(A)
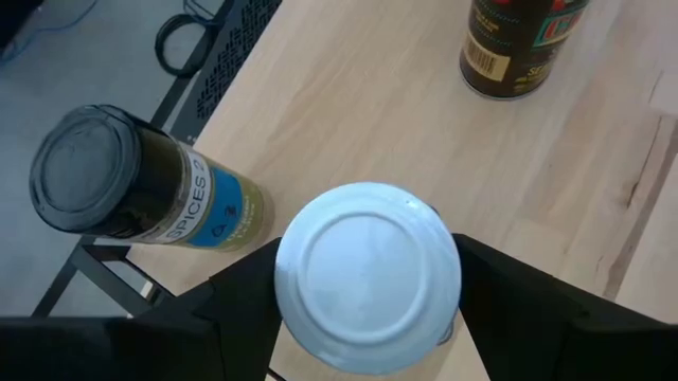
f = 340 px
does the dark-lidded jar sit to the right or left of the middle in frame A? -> Left.
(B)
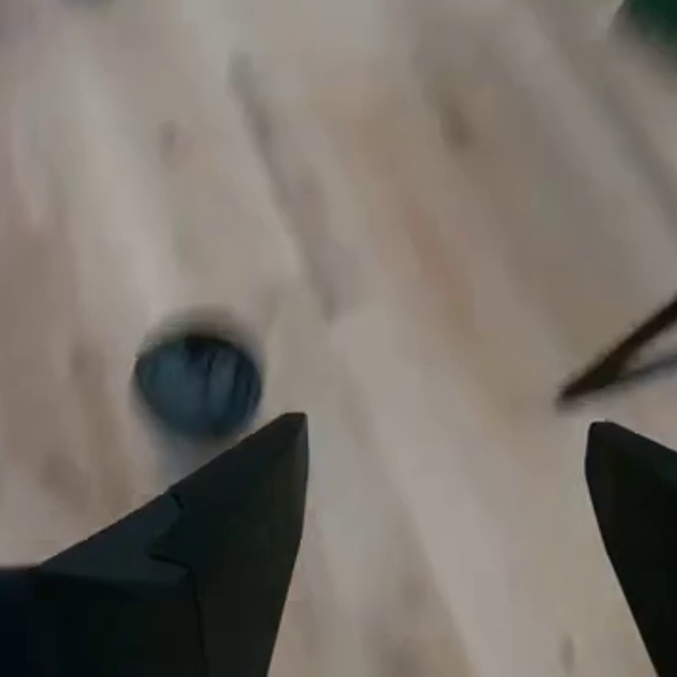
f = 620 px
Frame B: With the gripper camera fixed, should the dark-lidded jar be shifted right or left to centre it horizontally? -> Right.
